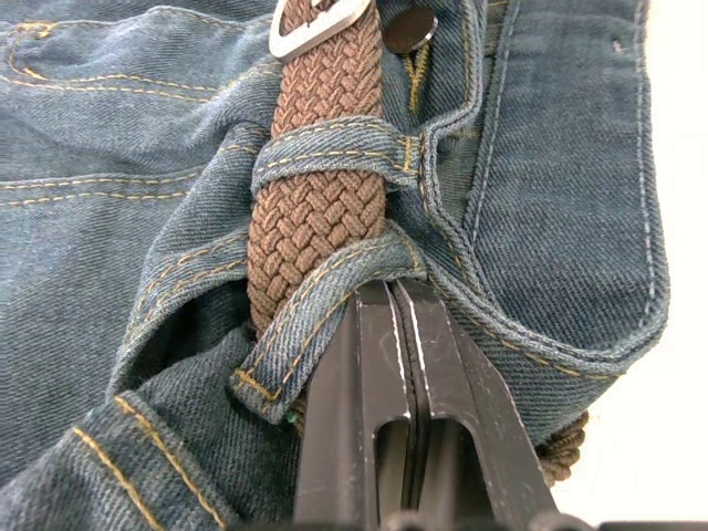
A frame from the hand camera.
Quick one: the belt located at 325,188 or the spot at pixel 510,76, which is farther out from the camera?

the spot at pixel 510,76

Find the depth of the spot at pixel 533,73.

about 121 mm

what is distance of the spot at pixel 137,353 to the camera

about 86 mm

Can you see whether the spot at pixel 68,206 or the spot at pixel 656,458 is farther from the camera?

the spot at pixel 68,206

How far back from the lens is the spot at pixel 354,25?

about 106 mm

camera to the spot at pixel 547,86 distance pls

about 119 mm

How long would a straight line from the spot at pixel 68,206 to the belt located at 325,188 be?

about 83 mm

